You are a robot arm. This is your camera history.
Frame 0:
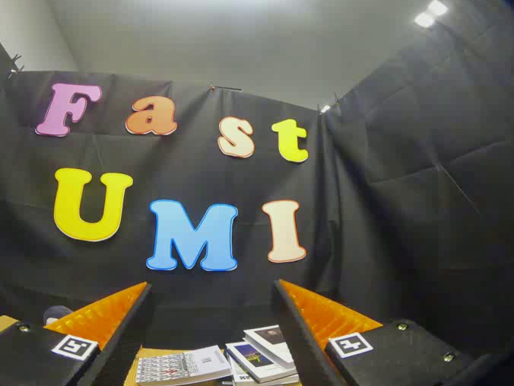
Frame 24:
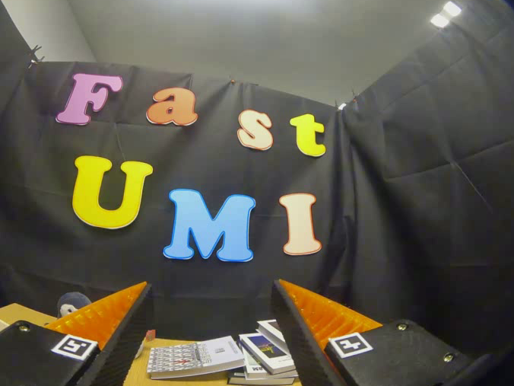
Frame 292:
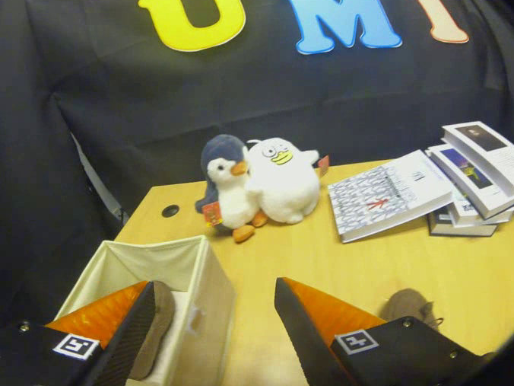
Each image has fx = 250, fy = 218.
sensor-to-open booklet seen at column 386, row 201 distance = 0.444 m.
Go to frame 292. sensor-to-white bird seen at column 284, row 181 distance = 0.490 m.
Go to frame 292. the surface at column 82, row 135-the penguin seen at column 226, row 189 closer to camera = The penguin seen at column 226, row 189.
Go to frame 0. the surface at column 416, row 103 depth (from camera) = 0.751 m.
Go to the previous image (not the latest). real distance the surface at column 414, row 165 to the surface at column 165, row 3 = 2.349 m.
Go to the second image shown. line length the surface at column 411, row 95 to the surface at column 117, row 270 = 1.425 m.
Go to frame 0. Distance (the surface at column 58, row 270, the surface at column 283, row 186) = 1.036 m.
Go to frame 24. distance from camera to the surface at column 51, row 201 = 0.739 m.
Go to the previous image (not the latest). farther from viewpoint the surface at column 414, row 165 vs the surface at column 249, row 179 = The surface at column 249, row 179.
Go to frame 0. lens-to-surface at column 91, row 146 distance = 0.863 m.
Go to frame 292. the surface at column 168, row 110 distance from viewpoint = 0.740 m.
